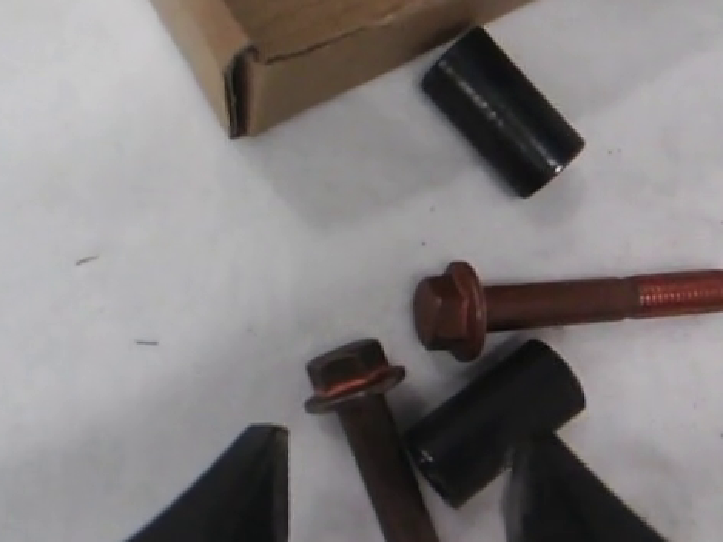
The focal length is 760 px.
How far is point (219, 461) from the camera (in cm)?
10.1
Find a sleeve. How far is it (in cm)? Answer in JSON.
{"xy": [494, 424], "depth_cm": 14.7}
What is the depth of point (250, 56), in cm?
12.0
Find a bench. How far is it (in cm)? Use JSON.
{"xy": [85, 250], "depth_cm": 14.9}
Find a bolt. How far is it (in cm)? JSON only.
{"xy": [363, 434], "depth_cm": 14.6}
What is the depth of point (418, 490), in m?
0.150
